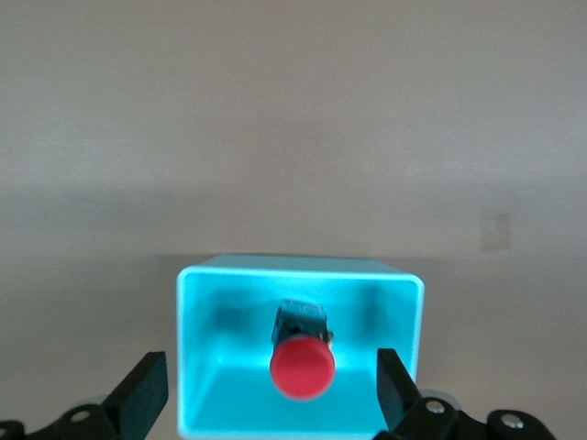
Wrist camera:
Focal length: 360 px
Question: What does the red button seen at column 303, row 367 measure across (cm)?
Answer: 3.8cm

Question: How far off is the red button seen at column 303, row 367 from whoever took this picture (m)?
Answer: 0.204m

